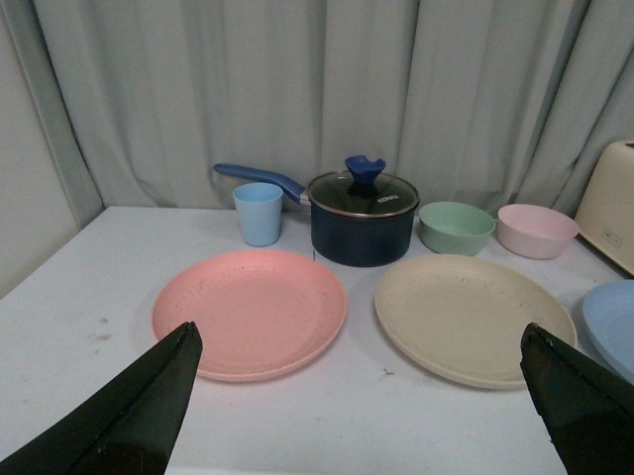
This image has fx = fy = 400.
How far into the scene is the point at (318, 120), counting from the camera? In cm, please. 62.6 centimeters from the camera.
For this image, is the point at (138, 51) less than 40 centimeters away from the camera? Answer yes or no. No.
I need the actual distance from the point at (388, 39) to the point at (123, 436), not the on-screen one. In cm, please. Somewhere around 59.3 centimeters.
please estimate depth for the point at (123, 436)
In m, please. Somewhere near 0.069 meters.
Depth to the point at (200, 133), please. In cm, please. 63.5 centimeters, roughly.
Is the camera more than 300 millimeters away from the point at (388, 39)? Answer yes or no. Yes.
